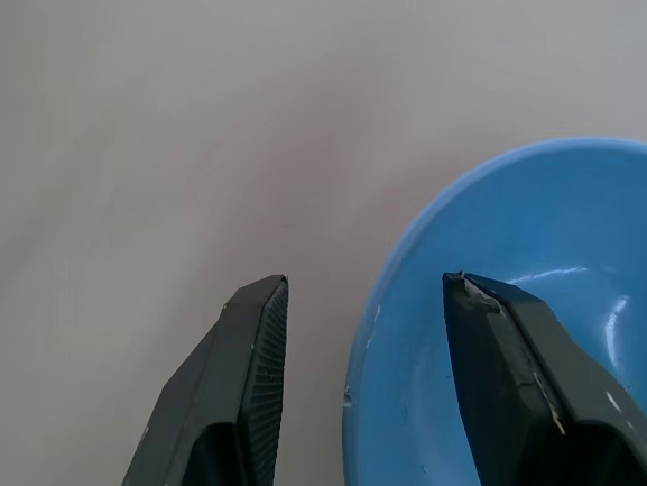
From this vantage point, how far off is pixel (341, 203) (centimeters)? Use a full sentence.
The depth of pixel (341, 203) is 15.4 centimeters.

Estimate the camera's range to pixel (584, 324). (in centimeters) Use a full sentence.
Relative to the camera, pixel (584, 324) sits at a depth of 13.1 centimeters.

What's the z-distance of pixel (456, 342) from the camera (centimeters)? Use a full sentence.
Pixel (456, 342) is at a depth of 8.9 centimeters.

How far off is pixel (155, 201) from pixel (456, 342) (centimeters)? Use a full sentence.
distance from pixel (456, 342) to pixel (155, 201) is roughly 11.4 centimeters

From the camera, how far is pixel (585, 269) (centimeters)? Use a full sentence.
Along the camera's viewing axis, pixel (585, 269) is 12.8 centimeters out.

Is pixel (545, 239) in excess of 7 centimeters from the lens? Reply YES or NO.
YES

